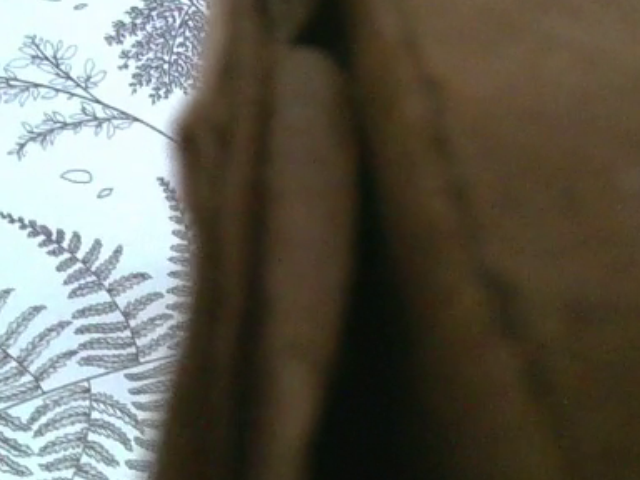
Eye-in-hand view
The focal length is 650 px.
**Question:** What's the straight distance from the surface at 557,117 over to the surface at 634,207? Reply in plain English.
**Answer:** The vector from the surface at 557,117 to the surface at 634,207 has a length of 1.3 inches.

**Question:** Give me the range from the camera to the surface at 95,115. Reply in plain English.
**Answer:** The surface at 95,115 lies at roughly 7.1 inches from the camera.

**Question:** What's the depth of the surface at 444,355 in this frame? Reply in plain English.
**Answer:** The distance between the lens and the surface at 444,355 is 6.5 inches.

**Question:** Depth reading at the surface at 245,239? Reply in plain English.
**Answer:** Seen from the camera, the surface at 245,239 lies at a depth of 7.0 inches.

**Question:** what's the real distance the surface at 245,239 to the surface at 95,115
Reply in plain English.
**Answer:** Measured point to point, the surface at 245,239 and the surface at 95,115 are 2.2 inches apart.

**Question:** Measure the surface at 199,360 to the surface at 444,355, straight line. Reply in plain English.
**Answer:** A string stretched from the surface at 199,360 to the surface at 444,355 would measure 2.5 inches.

